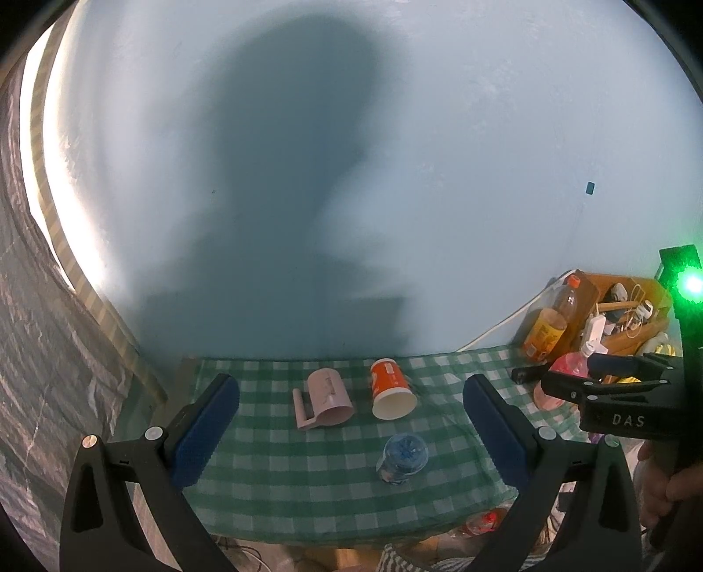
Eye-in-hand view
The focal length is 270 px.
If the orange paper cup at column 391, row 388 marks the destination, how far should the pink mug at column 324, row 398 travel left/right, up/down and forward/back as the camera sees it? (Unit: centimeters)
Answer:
Right by 12.3 cm, then up by 1.4 cm, then forward by 1.3 cm
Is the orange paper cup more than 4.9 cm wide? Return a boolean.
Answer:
True
